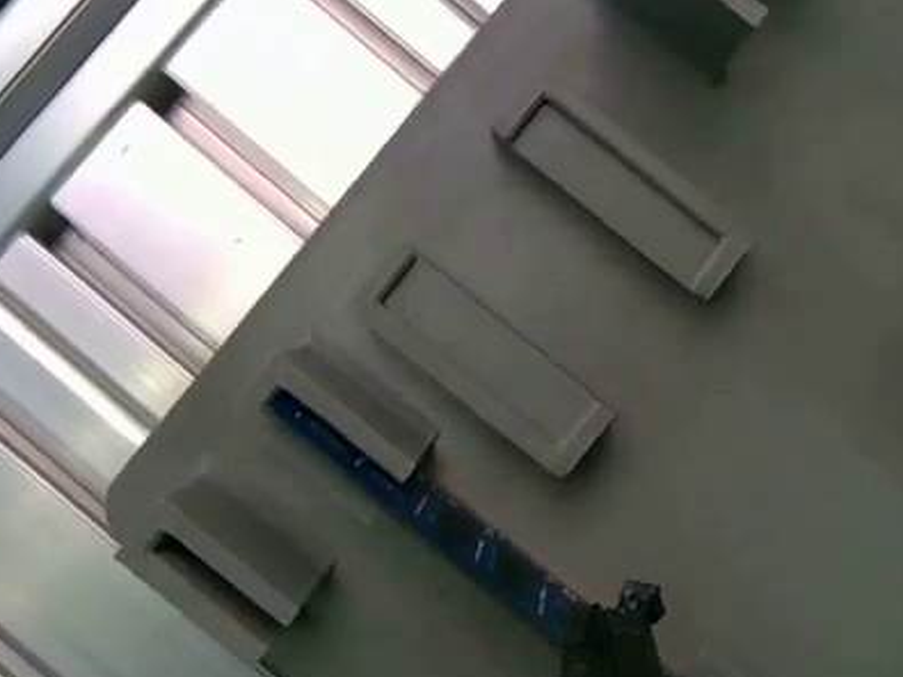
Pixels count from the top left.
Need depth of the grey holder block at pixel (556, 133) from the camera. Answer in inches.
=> 7.5 in
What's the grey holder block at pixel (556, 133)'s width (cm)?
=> 1.8 cm
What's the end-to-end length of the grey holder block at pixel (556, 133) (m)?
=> 0.055 m
